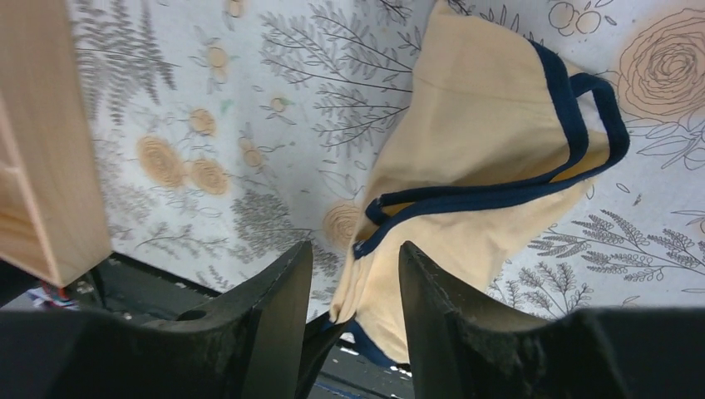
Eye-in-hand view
Input: Could you estimate how far the surface at (440, 126) is from the camera?
Output: approx. 6.4 in
Input: Could you estimate how far the surface at (38, 177) is from the camera?
Output: approx. 9.3 in
Input: Could you estimate how far the surface at (663, 183) is from the camera?
Output: approx. 6.3 in
Input: Could you estimate how far the surface at (244, 312) is from the camera?
Output: approx. 3.0 in
